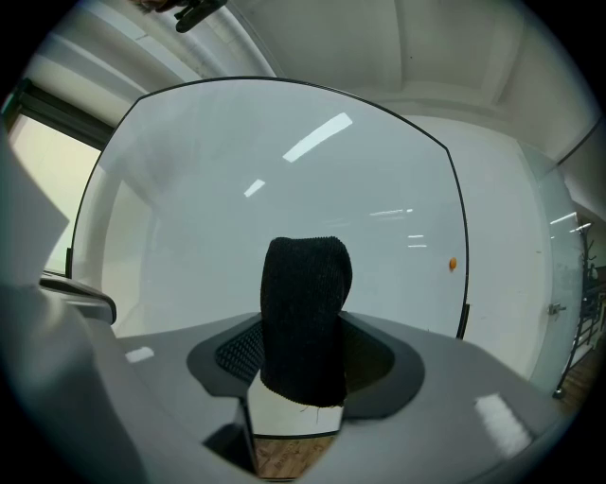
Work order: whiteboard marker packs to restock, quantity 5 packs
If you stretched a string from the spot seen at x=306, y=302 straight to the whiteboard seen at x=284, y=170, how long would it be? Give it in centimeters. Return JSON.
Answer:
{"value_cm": 22.3}
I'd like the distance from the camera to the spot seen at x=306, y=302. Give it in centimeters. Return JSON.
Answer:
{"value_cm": 9.5}
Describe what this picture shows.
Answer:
A fisheye view shows a dark, fuzzy object in front of a large, glossy white board in a white room, with a glass panel off to the right.
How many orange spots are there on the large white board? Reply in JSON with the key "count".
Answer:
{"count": 1}
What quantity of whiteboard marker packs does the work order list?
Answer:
The work order lists 5 packs.
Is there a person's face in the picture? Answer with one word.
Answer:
No
